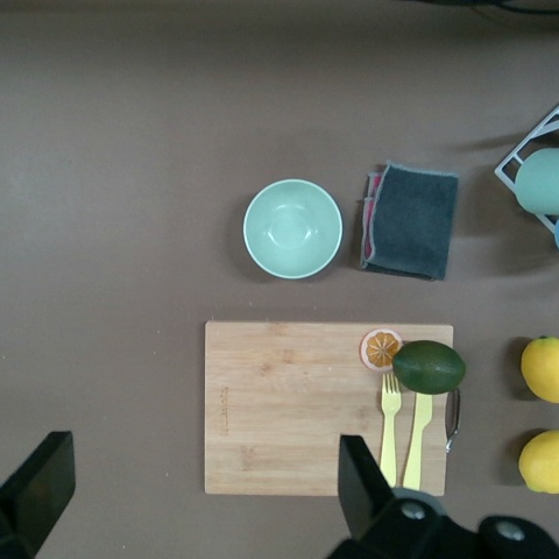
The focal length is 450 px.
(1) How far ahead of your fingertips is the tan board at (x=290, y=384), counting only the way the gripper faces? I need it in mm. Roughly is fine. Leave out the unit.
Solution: 422
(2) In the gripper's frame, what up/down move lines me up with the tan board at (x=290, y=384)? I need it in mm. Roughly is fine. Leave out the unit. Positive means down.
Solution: 127
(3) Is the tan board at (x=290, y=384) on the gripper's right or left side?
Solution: right
